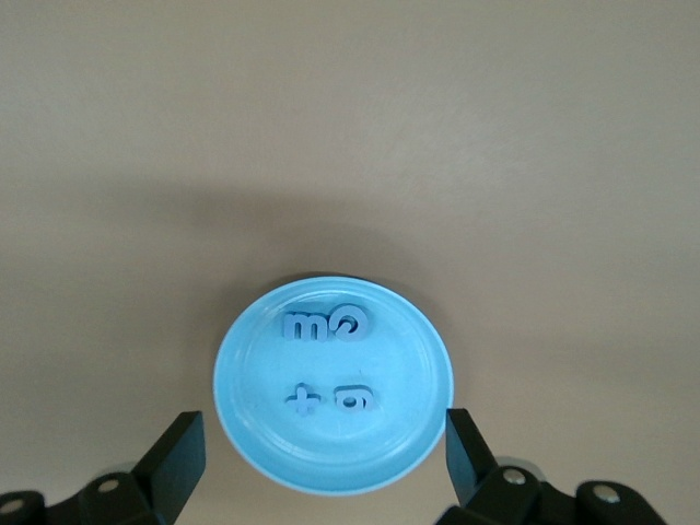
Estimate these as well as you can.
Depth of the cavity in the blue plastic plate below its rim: 0.8in
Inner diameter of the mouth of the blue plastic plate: 7.3in
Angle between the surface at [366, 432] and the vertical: 80°
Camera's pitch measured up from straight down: 12°
